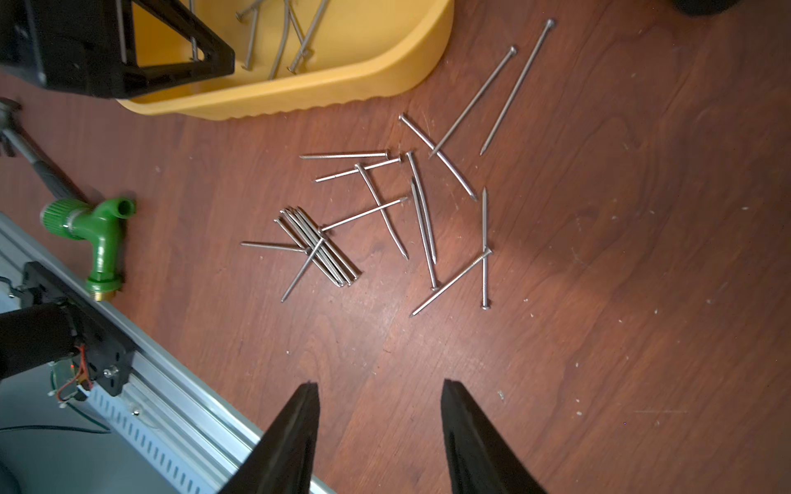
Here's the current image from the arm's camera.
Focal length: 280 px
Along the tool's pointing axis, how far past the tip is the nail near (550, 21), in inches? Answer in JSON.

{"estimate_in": 5.2}

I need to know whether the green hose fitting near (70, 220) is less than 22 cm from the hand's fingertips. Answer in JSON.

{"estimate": false}

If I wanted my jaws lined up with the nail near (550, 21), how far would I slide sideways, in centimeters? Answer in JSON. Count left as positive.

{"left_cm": -9.5}

